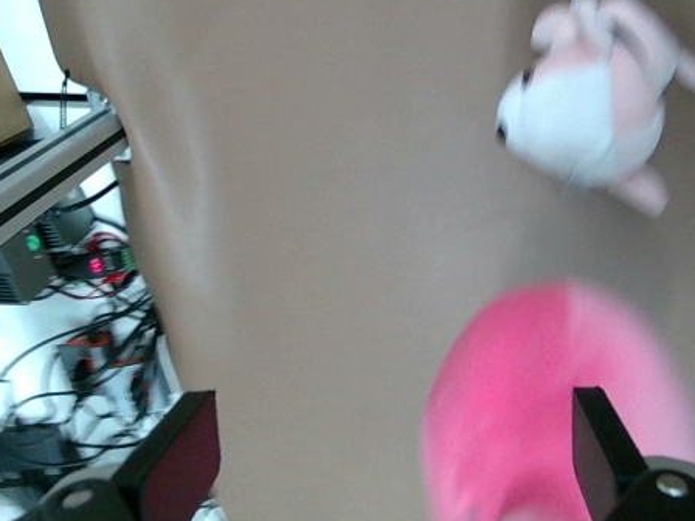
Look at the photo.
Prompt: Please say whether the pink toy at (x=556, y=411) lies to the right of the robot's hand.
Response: yes

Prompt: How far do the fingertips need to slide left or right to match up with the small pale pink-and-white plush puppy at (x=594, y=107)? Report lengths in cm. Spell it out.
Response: right by twelve centimetres

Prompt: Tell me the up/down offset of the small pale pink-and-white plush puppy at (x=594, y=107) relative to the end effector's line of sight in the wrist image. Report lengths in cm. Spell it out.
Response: up by eight centimetres

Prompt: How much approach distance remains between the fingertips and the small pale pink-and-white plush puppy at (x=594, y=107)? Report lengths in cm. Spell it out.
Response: twenty-four centimetres

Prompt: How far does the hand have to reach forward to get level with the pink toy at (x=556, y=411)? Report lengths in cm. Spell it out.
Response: twelve centimetres

